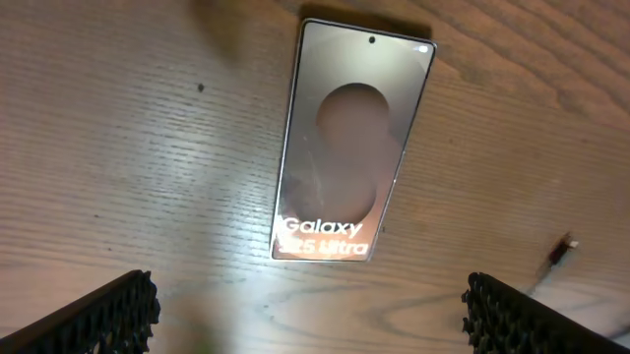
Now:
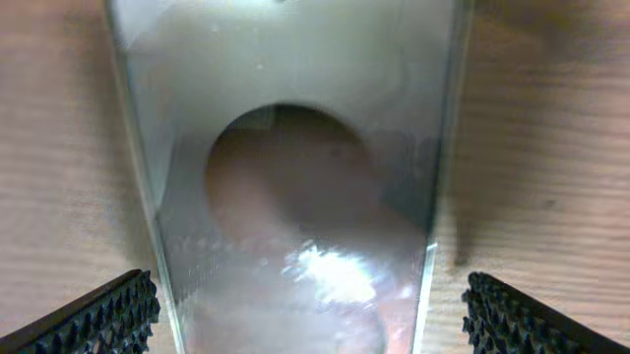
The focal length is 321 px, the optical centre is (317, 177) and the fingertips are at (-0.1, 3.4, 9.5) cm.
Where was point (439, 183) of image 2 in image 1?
[412, 126]
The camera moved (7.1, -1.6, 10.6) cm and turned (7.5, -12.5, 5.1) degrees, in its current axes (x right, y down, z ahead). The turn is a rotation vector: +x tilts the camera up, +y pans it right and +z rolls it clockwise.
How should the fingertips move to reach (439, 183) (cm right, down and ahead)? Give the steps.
Same point in image 1: (412, 126)
Lens distortion: small
Without the rotation = (412, 126) rotated by (-7.5, 12.5, -5.1) degrees = (489, 154)
Parallax in x = 489 − 439 = 50 px
Pixels from centre = 489 − 317 = 172 px
Depth = (focal length × move right − pixels from centre × move ahead) / parallax = (321 × 7.1 − 172 × 10.6) / 50 = (2279.1 − 1823.2) / 50 = 455.9 / 50 = 9.1 cm
Right of the camera = (x − centre x) × depth / focal length = (439 − 317) × 9.1 / 321 = 3.5 cm
Down from the camera = (y − centre y) × depth / focal length = (183 − 177) × 9.1 / 321 = 0.2 cm
From the fingertips = (right, down, depth) − fingertips = (3.5, 0.2, 9.1) − (-0.1, 3.4, 9.5) = (3.6, -3.2, -0.4) cm
Is that point where the fingertips would close? no
